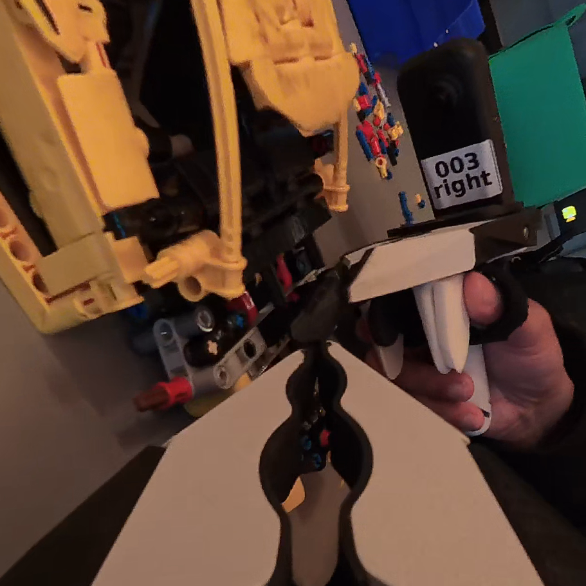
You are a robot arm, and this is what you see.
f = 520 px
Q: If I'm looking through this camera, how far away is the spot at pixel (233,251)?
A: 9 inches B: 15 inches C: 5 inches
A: C
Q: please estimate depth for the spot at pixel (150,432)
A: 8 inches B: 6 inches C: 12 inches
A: B
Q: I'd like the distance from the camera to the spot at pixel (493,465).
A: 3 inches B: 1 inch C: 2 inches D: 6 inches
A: A
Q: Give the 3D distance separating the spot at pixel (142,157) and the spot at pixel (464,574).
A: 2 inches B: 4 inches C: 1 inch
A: B
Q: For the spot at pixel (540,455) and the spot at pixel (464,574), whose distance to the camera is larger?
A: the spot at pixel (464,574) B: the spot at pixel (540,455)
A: B
